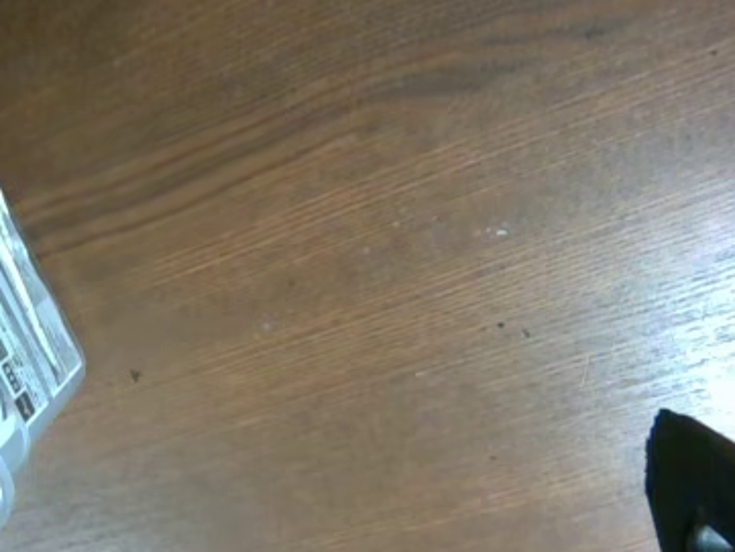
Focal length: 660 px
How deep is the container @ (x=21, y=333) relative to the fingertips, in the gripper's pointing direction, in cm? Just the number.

15.1

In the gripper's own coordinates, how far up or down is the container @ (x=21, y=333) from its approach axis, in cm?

down by 8.2

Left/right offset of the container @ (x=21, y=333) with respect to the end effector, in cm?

left by 10.5

